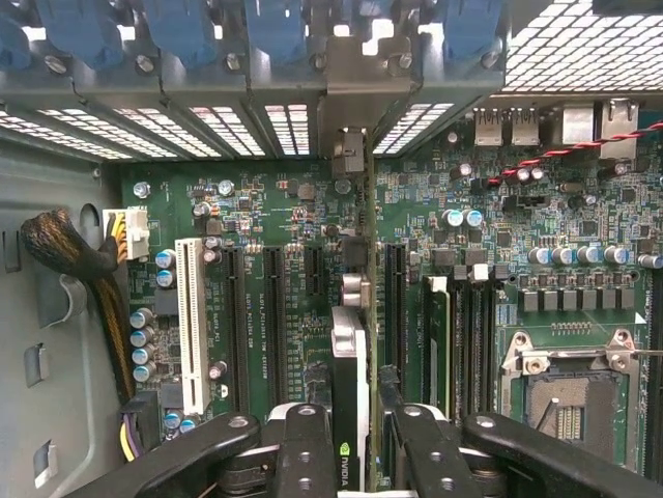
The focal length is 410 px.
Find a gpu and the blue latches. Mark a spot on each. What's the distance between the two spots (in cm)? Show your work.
Gpu: pixel (351, 348), depth ≈ 13.8 cm
Blue latches: pixel (188, 31), depth ≈ 8.3 cm
Difference across the image ≈ 8.6 cm
Depth difference = 13.8 − 8.3 = 5.5 cm
Straight-line distance = √(difference across the image² + depth difference²) = √(8.6² + 5.5²) = 10.2 cm
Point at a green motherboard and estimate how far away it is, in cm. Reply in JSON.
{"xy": [281, 208], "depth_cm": 20.6}
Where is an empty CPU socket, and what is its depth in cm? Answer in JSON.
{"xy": [565, 398], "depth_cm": 21.7}
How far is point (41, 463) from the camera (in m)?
0.151
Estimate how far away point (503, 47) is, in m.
0.097
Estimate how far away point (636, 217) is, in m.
0.213
